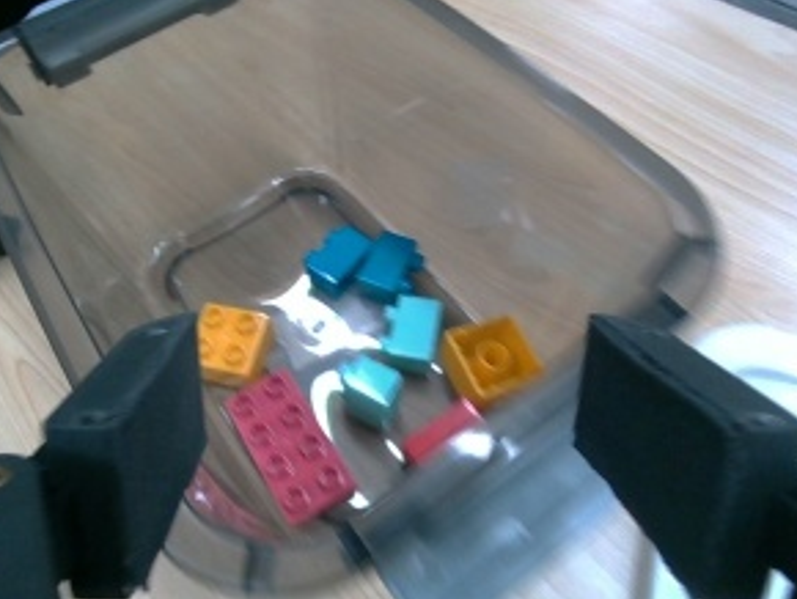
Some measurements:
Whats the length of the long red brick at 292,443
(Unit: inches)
2.5 in
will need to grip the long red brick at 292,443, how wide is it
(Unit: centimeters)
3.1 cm
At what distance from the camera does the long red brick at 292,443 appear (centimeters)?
25.1 cm
